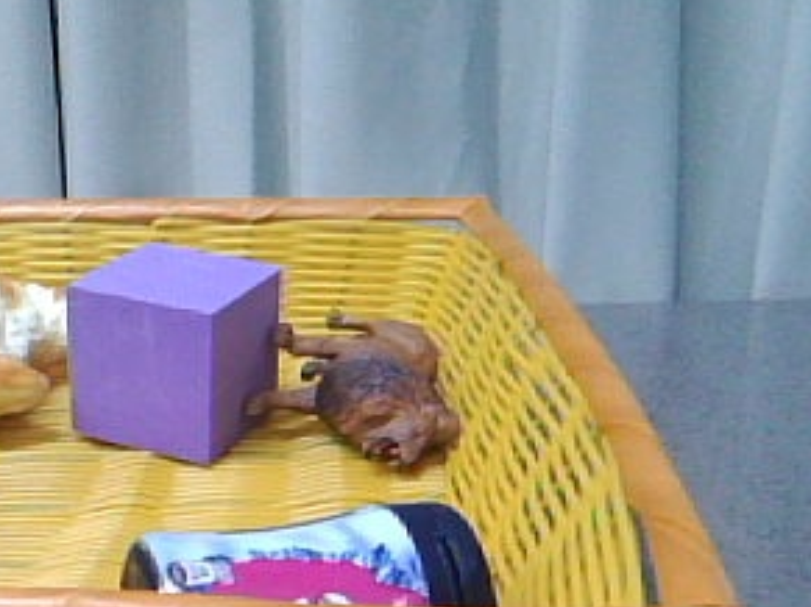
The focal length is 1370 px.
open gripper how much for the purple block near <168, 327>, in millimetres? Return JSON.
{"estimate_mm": 82}
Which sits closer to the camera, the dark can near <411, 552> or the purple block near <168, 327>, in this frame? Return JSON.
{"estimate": "dark can"}
